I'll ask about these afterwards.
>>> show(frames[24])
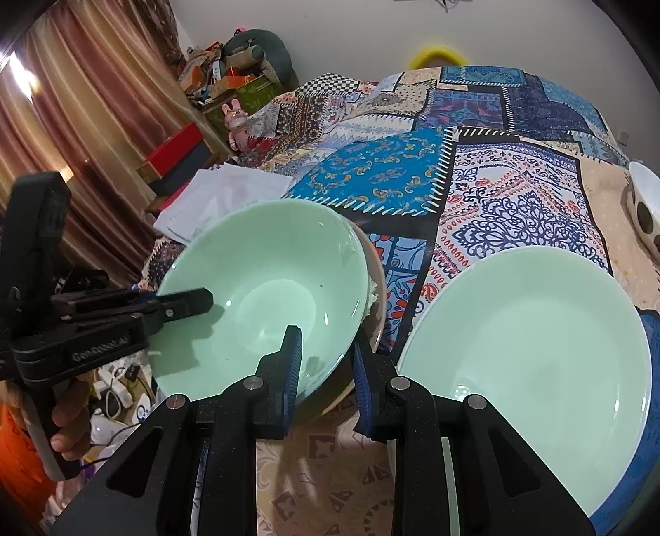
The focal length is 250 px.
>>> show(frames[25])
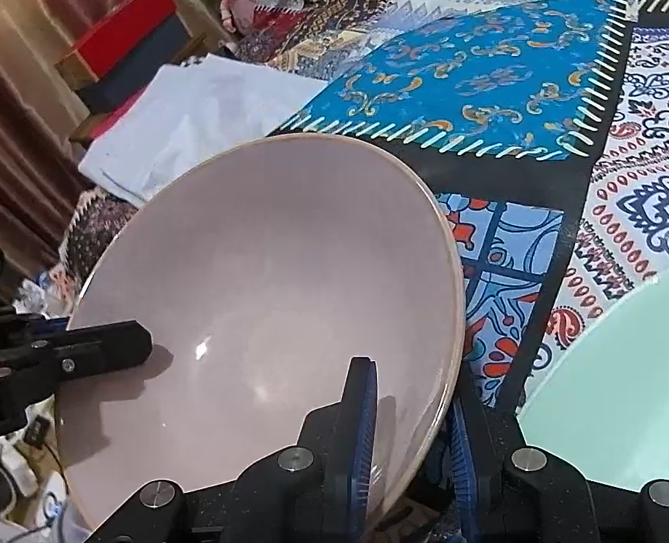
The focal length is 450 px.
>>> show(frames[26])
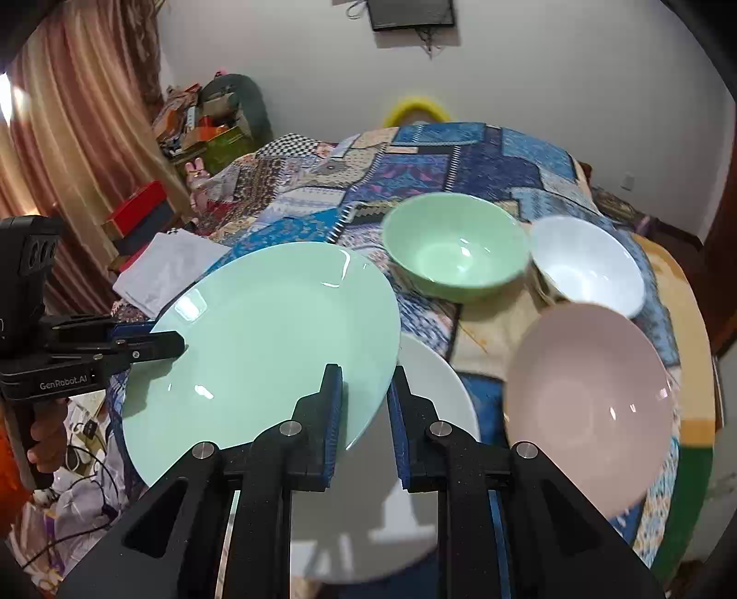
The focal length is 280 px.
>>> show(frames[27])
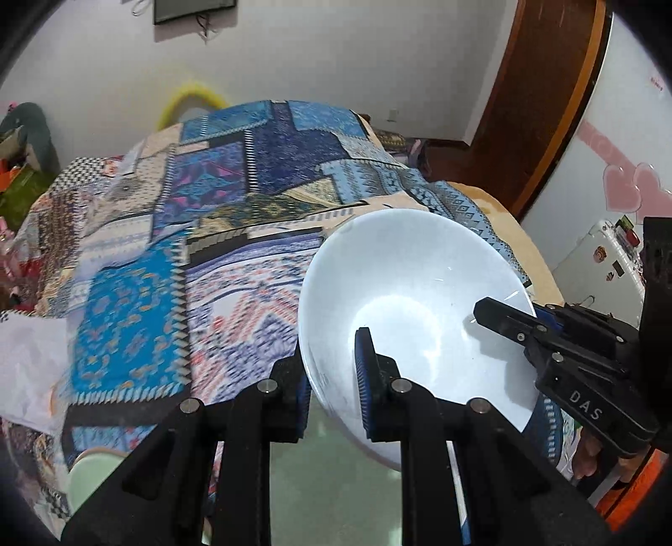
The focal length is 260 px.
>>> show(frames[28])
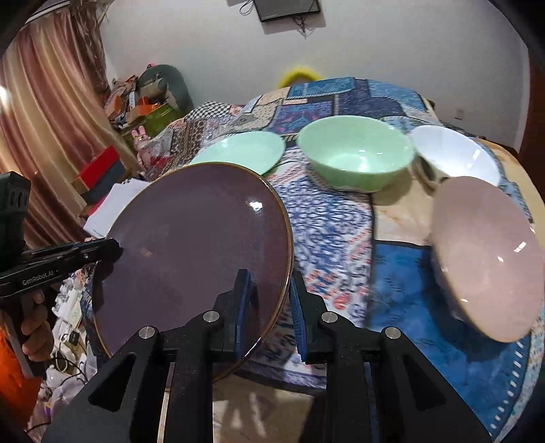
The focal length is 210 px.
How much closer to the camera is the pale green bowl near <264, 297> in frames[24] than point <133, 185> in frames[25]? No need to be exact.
44 centimeters.

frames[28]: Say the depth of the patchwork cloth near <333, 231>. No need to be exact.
Approx. 19 centimeters.

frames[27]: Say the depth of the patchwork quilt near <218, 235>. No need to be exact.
Approx. 29 centimeters.

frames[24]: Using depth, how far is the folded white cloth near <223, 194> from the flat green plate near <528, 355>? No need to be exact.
Approx. 72 centimeters.

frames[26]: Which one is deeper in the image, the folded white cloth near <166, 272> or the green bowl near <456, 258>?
The folded white cloth.

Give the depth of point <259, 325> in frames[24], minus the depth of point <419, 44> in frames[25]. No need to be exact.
-10 centimeters.

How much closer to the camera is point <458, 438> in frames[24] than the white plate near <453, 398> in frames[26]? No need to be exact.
12 centimeters.

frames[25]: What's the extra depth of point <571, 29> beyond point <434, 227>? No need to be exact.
Approx. 10 centimeters.

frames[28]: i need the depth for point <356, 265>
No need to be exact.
Approx. 17 centimeters.

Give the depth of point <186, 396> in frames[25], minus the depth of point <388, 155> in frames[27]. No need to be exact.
-39 centimeters.

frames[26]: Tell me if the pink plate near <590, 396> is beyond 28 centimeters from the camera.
No.

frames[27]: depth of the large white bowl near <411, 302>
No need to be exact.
Approx. 17 centimeters.

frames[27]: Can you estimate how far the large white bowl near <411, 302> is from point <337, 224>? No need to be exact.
Approx. 17 centimeters.

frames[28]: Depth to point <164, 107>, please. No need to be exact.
Approx. 130 centimeters.

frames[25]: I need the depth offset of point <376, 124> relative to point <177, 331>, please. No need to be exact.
Approx. 5 centimeters.

